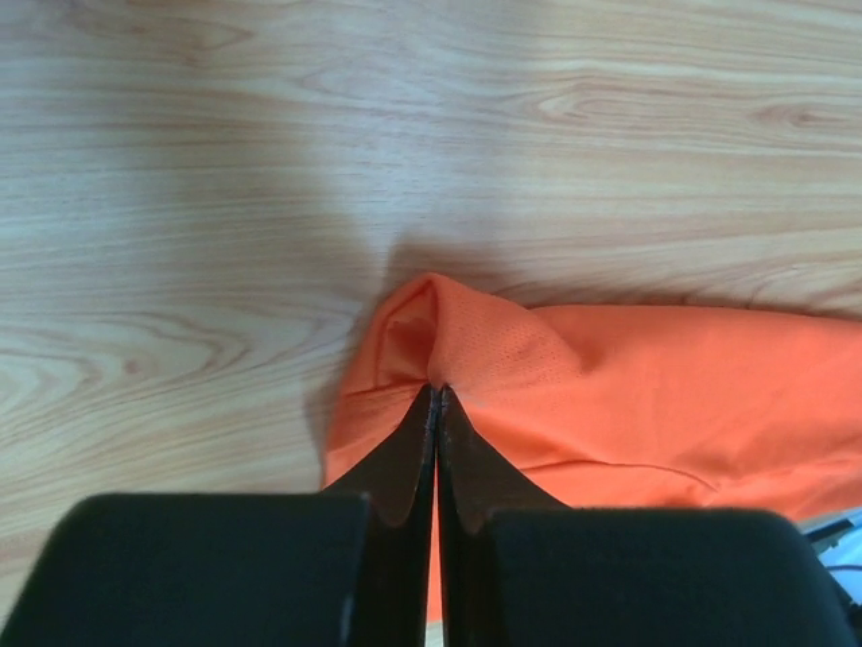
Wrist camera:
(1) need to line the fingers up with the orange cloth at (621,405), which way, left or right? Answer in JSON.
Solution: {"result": "right"}
